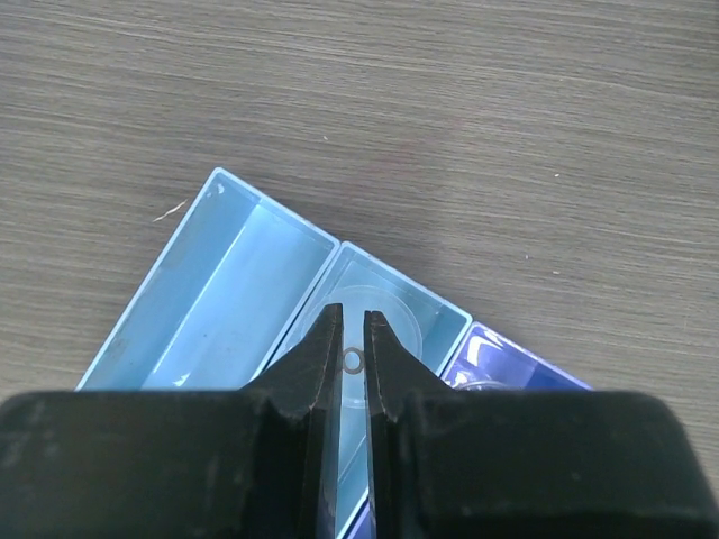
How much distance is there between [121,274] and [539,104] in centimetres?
29.8

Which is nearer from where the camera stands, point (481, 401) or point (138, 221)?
point (481, 401)

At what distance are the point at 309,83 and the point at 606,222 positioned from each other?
0.217 meters

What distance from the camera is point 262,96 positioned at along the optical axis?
29.0cm

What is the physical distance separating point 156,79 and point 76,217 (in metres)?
0.106

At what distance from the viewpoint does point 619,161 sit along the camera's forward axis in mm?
289

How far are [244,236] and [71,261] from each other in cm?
11.7

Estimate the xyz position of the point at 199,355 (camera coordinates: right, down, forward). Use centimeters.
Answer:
(-10.4, 5.5, 28.1)

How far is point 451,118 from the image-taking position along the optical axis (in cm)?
29.0

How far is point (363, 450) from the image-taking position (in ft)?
0.909

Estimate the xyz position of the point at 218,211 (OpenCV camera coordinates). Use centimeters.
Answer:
(-7.8, -3.1, 24.0)

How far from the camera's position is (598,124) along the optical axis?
0.290 m

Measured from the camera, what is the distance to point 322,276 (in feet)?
0.702

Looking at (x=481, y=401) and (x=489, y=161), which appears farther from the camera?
(x=489, y=161)

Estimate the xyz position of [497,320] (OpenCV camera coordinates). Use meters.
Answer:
(0.088, 0.034, 0.286)

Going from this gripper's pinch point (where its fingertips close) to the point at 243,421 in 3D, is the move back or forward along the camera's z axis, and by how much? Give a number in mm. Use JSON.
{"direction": "back", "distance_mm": 110}

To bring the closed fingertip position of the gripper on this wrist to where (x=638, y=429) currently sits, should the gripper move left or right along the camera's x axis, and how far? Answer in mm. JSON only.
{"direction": "right", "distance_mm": 23}

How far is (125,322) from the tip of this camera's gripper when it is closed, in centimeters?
13.3

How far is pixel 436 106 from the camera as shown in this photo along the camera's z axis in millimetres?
290

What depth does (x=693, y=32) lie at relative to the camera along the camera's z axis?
0.292m

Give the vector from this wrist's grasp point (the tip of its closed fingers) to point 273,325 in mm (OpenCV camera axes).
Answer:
(-54, 18, 133)

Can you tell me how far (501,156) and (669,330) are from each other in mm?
159

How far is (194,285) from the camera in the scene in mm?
265

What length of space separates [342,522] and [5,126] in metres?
0.325
